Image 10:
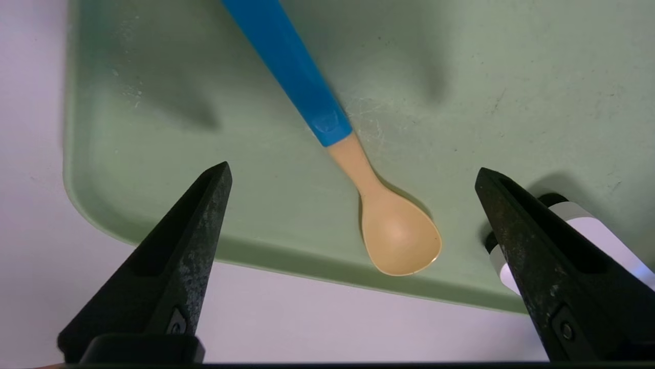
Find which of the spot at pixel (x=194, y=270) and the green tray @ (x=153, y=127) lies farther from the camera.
The green tray @ (x=153, y=127).
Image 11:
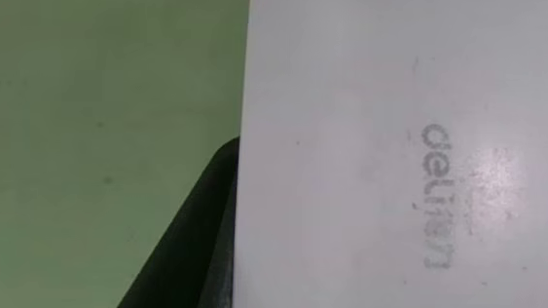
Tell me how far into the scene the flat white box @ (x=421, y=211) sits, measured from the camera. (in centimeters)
~10cm.
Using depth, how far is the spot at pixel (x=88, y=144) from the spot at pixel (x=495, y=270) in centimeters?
~9cm.
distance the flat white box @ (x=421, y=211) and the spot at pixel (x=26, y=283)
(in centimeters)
~8cm.
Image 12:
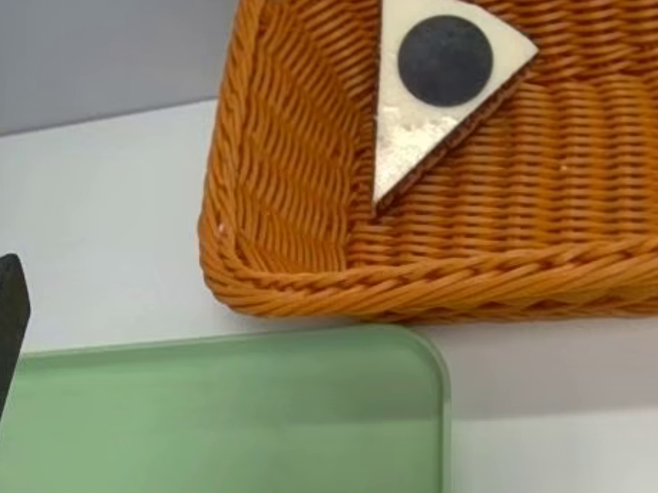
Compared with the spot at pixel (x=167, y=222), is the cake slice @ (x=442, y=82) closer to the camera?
Yes.
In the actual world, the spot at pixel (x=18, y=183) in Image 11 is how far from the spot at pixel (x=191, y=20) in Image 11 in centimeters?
~5cm.
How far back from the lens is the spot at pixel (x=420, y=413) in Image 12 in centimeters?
~39cm.
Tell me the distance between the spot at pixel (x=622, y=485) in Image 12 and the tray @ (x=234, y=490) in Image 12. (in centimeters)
~16cm.
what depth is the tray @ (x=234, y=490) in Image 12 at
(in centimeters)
~39cm.
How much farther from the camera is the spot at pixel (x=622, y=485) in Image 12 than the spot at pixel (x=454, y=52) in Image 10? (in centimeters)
22cm.
